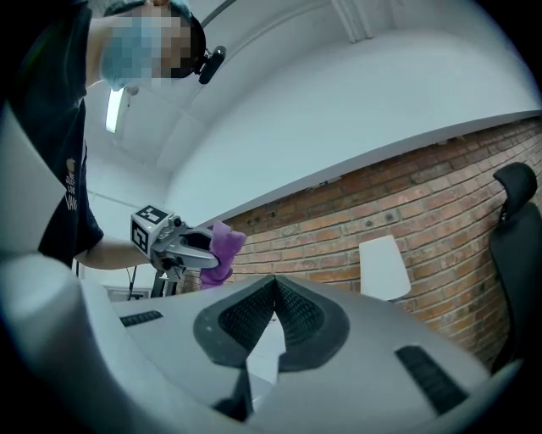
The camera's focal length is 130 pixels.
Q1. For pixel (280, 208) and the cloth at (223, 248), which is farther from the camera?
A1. pixel (280, 208)

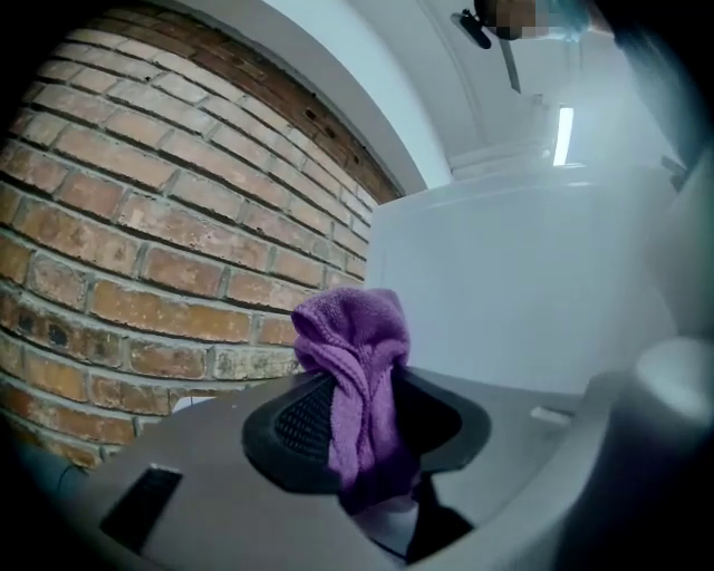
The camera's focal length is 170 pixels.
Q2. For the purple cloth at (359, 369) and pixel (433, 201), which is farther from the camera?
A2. pixel (433, 201)

